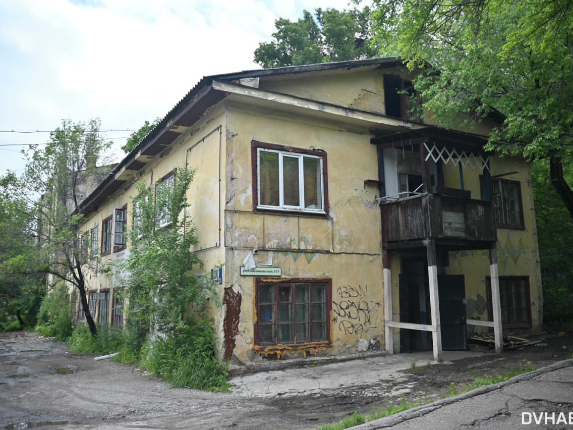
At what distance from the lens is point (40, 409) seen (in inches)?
286

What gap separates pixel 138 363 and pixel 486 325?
8.75 metres

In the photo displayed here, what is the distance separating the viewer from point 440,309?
38.3 ft

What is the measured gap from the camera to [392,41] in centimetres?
1052

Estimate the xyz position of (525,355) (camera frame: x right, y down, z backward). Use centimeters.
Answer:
(550, 323, -1050)

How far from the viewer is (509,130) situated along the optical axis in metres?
10.9

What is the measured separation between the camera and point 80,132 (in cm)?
1661

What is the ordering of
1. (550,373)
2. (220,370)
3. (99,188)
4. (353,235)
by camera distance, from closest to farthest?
(550,373) → (220,370) → (353,235) → (99,188)

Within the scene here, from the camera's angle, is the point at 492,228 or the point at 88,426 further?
the point at 492,228

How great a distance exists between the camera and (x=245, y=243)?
958 centimetres

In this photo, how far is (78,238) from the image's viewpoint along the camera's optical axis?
650 inches

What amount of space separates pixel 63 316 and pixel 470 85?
18.8 meters

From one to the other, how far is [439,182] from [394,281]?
11.0 ft

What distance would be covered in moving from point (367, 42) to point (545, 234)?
13416mm

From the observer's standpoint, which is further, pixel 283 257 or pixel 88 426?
pixel 283 257

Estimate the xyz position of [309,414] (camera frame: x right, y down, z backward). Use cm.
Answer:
(33, 278, -639)

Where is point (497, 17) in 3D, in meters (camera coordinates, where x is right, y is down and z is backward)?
(5.15, -4.83, -11.17)

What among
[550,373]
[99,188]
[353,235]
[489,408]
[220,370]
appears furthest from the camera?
[99,188]

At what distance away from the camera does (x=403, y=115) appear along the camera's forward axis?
12.7 metres

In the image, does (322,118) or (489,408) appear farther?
(322,118)

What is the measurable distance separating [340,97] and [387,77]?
1969 mm

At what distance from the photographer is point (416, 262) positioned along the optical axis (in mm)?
12602

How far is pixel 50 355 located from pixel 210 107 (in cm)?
971
